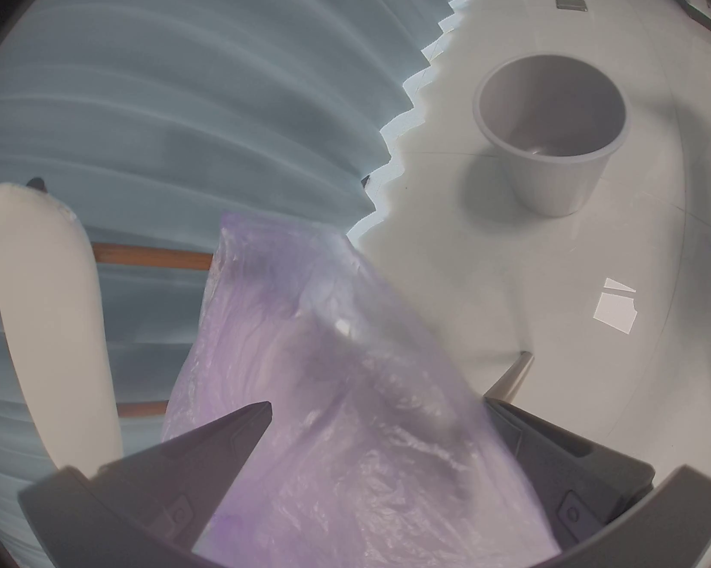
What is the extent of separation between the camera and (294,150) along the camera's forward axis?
1.539ft

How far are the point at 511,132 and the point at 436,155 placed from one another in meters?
0.25

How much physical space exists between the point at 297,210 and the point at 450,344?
0.51 metres

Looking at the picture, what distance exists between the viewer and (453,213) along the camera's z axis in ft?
1.67

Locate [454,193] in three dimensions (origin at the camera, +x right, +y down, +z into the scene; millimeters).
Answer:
(247, -232, 512)

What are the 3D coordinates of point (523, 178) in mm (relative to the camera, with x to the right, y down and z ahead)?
(255, -167, 270)

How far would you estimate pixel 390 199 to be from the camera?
65.4 centimetres

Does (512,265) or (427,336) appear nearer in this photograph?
(512,265)

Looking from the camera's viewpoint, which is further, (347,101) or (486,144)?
(347,101)

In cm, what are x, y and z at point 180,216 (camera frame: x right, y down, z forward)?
(-32.9, -12.9, 35.0)

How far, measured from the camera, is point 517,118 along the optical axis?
301 mm

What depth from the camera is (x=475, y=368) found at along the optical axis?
432 millimetres

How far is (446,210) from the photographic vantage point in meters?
0.52

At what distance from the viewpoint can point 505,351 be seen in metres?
0.39

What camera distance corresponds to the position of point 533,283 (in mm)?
372

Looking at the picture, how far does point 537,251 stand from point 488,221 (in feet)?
0.42

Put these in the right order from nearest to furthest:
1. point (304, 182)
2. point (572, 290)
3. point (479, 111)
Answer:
point (479, 111)
point (572, 290)
point (304, 182)

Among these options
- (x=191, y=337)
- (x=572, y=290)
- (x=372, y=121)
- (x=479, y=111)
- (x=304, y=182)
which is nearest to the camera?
(x=479, y=111)

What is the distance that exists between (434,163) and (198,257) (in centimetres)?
60.0

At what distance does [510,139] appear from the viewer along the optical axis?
33.6cm

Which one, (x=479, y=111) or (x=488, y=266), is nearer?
(x=479, y=111)

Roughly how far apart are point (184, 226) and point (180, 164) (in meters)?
0.13

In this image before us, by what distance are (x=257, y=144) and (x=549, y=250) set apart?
24.07 inches
